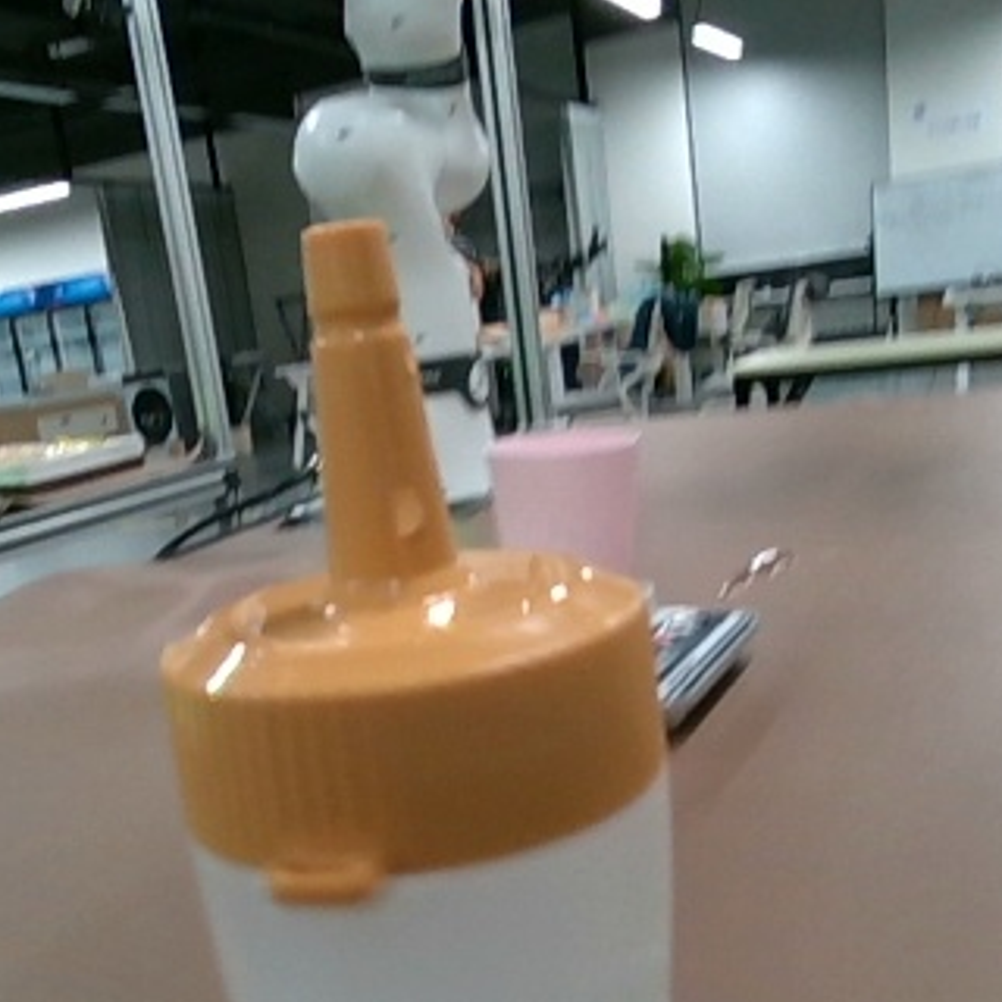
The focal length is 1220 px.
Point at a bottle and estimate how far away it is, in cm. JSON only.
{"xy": [418, 740], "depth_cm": 11.2}
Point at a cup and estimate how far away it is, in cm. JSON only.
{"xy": [565, 483], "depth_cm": 56.5}
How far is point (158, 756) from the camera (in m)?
0.59
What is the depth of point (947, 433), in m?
1.26
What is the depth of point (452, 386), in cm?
118.6
